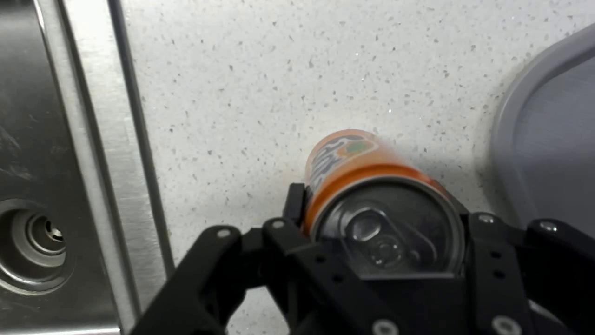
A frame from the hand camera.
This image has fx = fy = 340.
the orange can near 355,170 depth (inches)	5.2
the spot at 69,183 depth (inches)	13.8
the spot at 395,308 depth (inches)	3.4
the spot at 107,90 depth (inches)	8.2
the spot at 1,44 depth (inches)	12.3
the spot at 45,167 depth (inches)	13.6
